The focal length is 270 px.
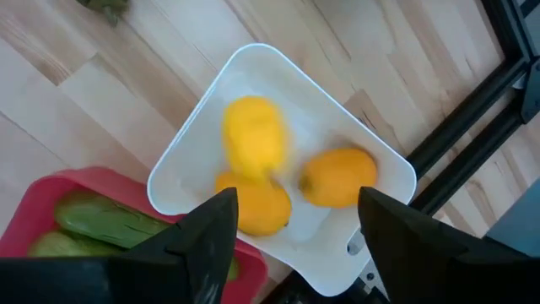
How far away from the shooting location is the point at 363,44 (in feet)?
0.961

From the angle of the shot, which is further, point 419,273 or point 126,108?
point 126,108

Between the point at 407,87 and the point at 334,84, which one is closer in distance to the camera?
the point at 334,84

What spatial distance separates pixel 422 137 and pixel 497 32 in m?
0.159

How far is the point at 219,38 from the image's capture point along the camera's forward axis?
0.826ft

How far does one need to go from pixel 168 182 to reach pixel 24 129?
0.130m

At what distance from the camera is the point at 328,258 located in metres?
0.279

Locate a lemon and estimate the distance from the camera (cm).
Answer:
(254, 138), 19.8 cm

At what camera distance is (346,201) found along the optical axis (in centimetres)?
26.0

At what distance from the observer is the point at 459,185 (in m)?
0.346

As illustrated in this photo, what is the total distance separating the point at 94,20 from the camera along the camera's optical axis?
0.222 metres

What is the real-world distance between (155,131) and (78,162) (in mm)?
70

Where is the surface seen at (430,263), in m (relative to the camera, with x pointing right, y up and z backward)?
(0.037, -0.025, -0.064)

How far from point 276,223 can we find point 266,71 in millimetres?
136

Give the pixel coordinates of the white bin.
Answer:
[207,106]

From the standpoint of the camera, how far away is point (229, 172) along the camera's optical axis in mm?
251

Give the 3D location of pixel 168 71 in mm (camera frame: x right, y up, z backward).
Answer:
(-96, 75, -245)

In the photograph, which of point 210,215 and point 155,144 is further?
point 155,144

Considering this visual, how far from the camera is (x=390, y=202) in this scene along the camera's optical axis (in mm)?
89
